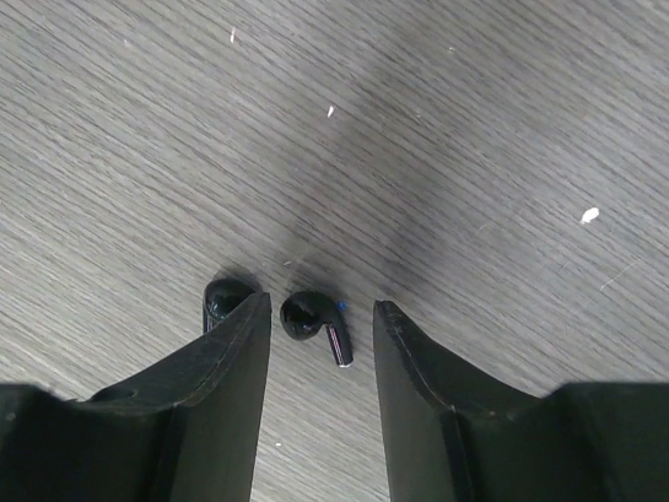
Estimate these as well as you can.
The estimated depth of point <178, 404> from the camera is 6.6 centimeters.
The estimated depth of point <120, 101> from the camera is 14.5 centimeters.
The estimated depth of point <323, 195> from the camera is 14.7 centimeters.
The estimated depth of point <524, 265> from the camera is 14.5 centimeters.
